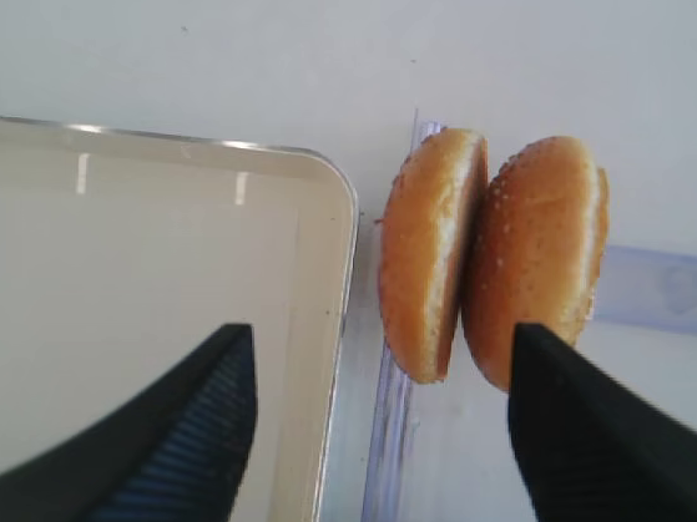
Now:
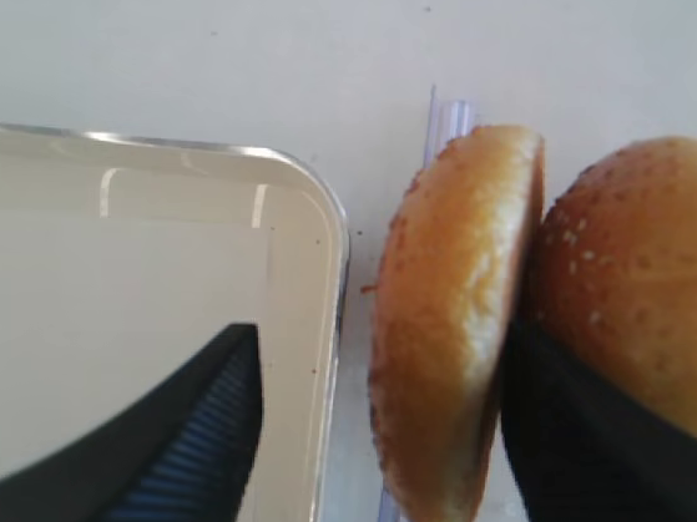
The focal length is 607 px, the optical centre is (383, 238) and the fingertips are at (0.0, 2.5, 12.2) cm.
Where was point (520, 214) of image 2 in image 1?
[468, 168]
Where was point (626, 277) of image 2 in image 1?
[523, 203]
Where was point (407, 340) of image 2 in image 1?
[403, 237]
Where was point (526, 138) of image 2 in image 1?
[473, 134]
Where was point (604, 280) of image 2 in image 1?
[512, 207]
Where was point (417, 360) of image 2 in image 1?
[409, 246]
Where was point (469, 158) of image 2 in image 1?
[440, 140]
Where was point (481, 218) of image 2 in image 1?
[446, 168]
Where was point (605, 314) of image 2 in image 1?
[512, 224]
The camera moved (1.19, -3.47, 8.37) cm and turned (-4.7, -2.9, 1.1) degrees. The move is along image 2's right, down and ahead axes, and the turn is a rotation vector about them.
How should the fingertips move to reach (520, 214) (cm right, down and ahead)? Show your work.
Match in image 1: (468, 168)
Lens distortion: small
With the camera's turn undone = (468, 168) rotated by (4.7, 2.9, -1.1) degrees = (499, 114)
Parallax in y = 114 − 214 = -100 px
Pixels from centre = 114 − 238 = -124 px
Depth = (focal length × move down − pixels from centre × move ahead) / parallax = (607 × (-3.47) − (-124) × 8.37) / (-100) = (-2106.29 − (-1037.88)) / (-100) = -1068.41 / (-100) = 10.7 cm
Right of the camera = (x − centre x) × depth / focal length = (520 − 383) × 10.7 / 607 = 2.4 cm
Down from the camera = (y − centre y) × depth / focal length = (214 − 238) × 10.7 / 607 = -0.4 cm
From the fingertips = (right, down, depth) − fingertips = (2.4, -0.4, 10.7) − (0.0, 2.5, 12.2) = (2.4, -2.9, -1.5) cm
Is that point where the fingertips would close? no
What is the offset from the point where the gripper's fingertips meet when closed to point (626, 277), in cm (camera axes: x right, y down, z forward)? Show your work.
Match in image 1: (523, 203)
Lens distortion: small
With the camera's turn undone = (523, 203) rotated by (4.7, 2.9, -1.1) degrees = (556, 149)
Parallax in y = 149 − 277 = -128 px
Pixels from centre = 149 − 238 = -89 px
Depth = (focal length × move down − pixels from centre × move ahead) / parallax = (607 × (-3.47) − (-89) × 8.37) / (-128) = (-2106.29 − (-744.93)) / (-128) = -1361.36 / (-128) = 10.6 cm
Right of the camera = (x − centre x) × depth / focal length = (626 − 383) × 10.6 / 607 = 4.2 cm
Down from the camera = (y − centre y) × depth / focal length = (277 − 238) × 10.6 / 607 = 0.7 cm
From the fingertips = (right, down, depth) − fingertips = (4.2, 0.7, 10.6) − (0.0, 2.5, 12.2) = (4.2, -1.8, -1.6) cm
Is that point where the fingertips would close? no
